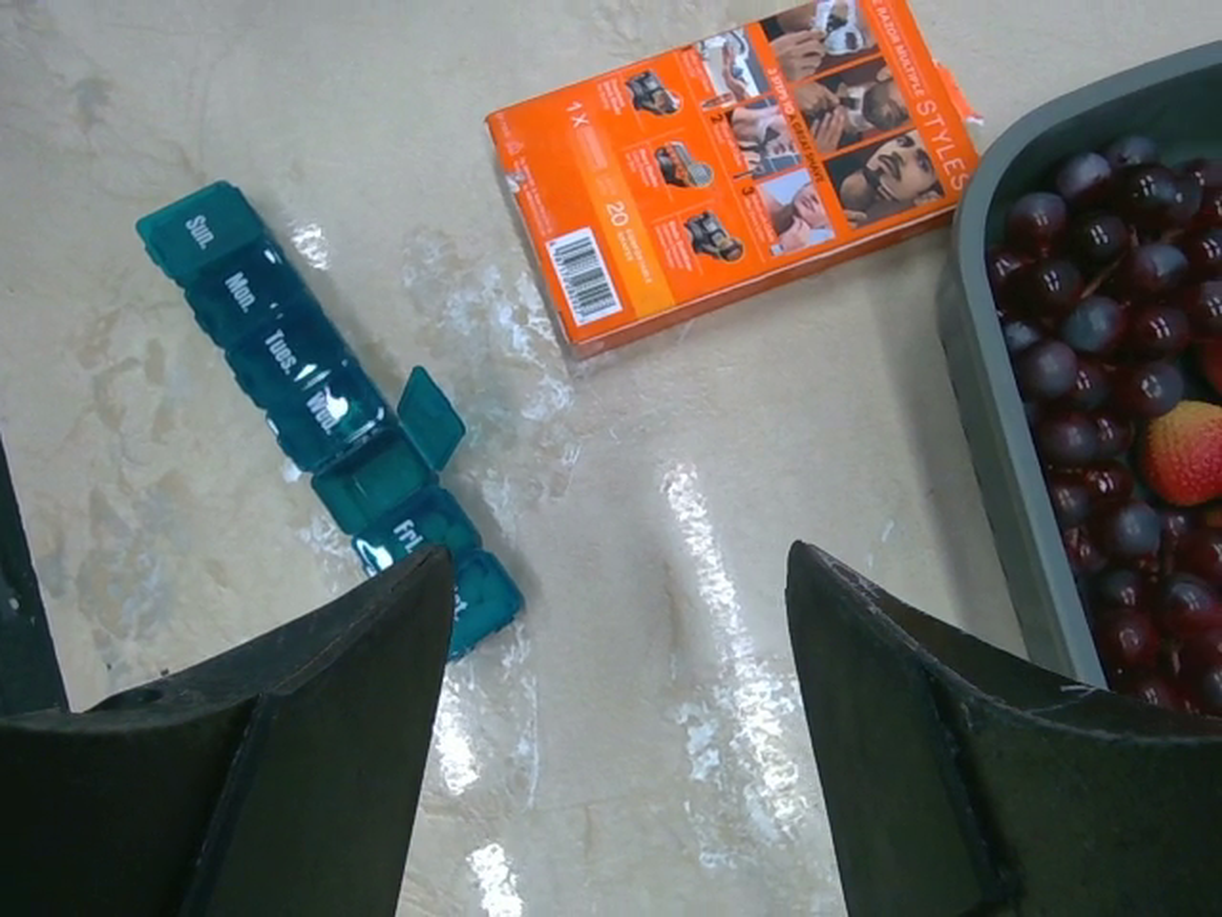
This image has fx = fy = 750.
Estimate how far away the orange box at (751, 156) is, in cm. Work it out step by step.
True size ≈ 17.8 cm
Edges: (530, 238), (953, 82)
Apparent size = √((953 − 530)² + (238 − 82)²) = 451 px
Depth = focal length × true size / apparent size = 750 × 17.8 / 451 = 29.6 cm
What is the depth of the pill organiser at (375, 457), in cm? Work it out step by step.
True size ≈ 19.9 cm
Edges: (203, 190), (504, 625)
Apparent size = √((504 − 203)² + (625 − 190)²) = 529 px
Depth = focal length × true size / apparent size = 750 × 19.9 / 529 = 28.2 cm
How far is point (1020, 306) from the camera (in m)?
0.261
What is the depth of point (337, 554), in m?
0.293
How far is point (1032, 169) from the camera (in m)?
0.265
